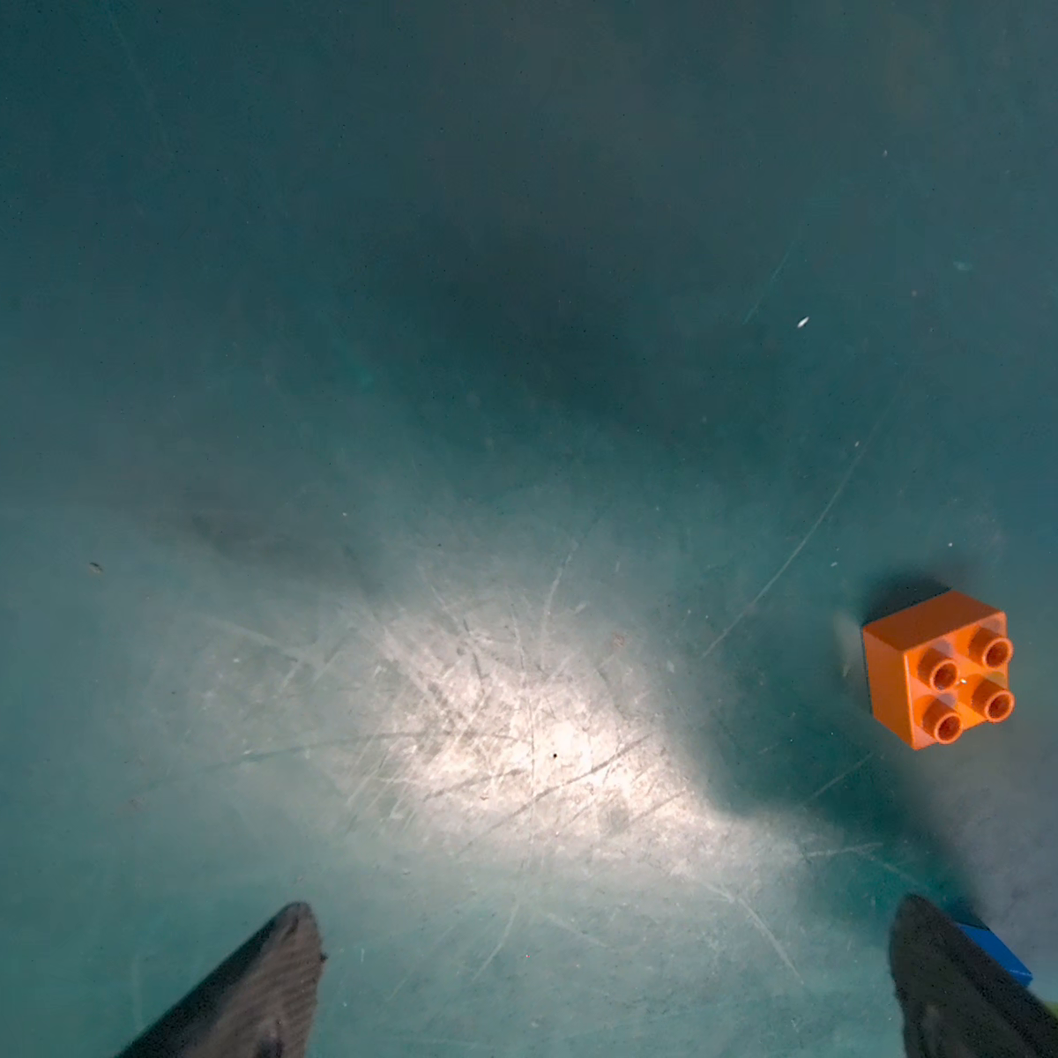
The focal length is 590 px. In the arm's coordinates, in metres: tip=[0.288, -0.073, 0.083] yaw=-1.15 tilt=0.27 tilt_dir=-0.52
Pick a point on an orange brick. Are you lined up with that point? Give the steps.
Orange brick: at (937, 668)
Spot straight below the gripper: (548, 677)
Offset right in the image ≈ 0.100 m
Offset up in the image ≈ 0.002 m
Image right, in the arm's axes = (cos(yaw), sin(yaw)) = (cos(-1.15), sin(-1.15)) = (0.408, -0.913)
Image up, in the arm's axes = (-sin(yaw), cos(yaw)) = (0.913, 0.408)
Move = offset right × image right + offset up × image up = 0.100 × (0.408, -0.913) + 0.002 × (0.913, 0.408) = (0.043, -0.090) m
Goal = tip + move = (0.288, -0.073) + (0.043, -0.090) = (0.331, -0.163) m
Distance to move = √(0.043² + (-0.090)²) = 0.100 m
Lined up (within 0.02 m)? 0.100 ≥ 0.02, so no
